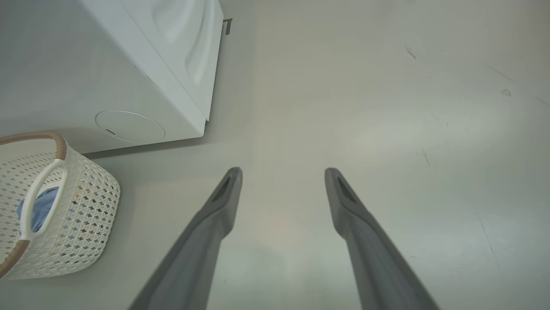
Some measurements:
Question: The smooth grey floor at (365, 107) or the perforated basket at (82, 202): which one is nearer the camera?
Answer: perforated basket

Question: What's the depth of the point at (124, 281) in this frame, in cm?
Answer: 36.4

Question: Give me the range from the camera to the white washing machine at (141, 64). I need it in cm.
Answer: 28.3

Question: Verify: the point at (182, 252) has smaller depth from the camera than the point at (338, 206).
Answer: yep

